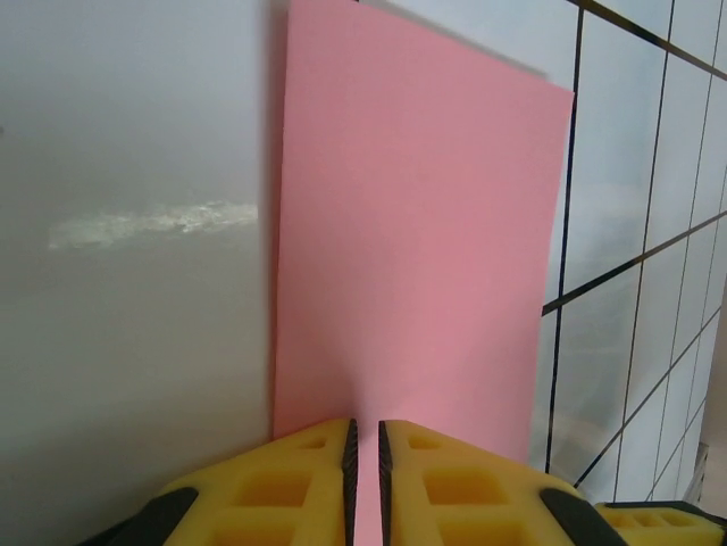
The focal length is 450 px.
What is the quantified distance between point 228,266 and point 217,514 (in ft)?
0.117

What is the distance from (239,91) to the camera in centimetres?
6.9

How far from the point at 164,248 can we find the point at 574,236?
0.148m

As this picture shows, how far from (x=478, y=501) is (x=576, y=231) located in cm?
12.5

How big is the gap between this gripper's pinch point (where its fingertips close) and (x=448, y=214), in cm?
5.5

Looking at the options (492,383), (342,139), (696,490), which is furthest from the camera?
(696,490)

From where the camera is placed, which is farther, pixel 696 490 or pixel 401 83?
pixel 696 490

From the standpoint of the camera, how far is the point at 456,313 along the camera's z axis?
11.8 centimetres

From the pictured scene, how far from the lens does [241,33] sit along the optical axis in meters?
0.068

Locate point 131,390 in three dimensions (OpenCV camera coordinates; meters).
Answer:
(-0.033, 0.017, 0.065)

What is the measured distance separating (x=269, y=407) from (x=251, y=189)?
0.129 feet

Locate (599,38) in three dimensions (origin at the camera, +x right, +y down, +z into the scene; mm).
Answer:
(83, -83, 155)

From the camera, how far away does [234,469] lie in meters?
0.070

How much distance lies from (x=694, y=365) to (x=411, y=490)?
1.434ft

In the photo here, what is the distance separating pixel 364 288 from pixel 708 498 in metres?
0.664

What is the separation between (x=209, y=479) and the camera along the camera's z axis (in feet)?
0.220

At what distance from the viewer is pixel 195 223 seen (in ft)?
0.222

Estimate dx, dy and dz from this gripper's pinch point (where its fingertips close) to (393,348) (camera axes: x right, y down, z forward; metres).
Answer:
(0.006, -0.018, 0.009)

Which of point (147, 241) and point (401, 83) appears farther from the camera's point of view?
point (401, 83)

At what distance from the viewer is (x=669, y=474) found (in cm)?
39.0

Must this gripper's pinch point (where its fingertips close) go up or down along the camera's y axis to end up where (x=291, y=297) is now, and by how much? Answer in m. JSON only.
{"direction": "up", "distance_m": 0.030}

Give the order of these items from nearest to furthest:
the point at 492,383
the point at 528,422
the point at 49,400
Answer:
the point at 49,400, the point at 492,383, the point at 528,422

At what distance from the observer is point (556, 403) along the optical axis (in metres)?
0.179

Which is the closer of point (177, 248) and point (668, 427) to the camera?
point (177, 248)

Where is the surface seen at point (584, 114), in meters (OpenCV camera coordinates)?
(0.078, -0.056, 0.156)

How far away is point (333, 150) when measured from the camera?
0.082 m

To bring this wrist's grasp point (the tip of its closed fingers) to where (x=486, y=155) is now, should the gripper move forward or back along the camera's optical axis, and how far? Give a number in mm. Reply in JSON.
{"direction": "forward", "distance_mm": 22}
